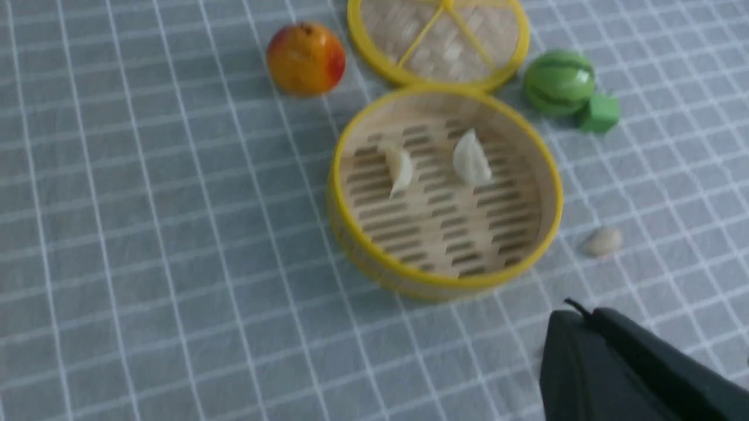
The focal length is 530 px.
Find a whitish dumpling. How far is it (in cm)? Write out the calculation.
Location: (469, 158)
Opposite edges: (460, 139), (479, 185)
Span in the image = sqrt((479 - 460)^2 + (185 - 139)^2) = 50 px
Real span ≈ 5.0 cm
Depth = focal length * real span / span in the image = 530 * 5.0 / 50 = 53.0 cm
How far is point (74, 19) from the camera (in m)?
0.549
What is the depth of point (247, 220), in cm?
49.6
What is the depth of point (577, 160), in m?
0.604
